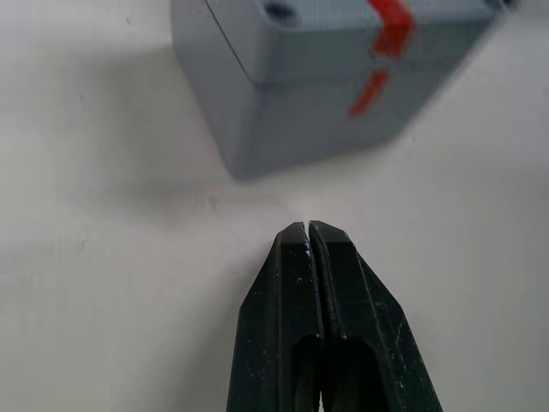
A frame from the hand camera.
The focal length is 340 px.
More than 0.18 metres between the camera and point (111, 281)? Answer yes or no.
No.
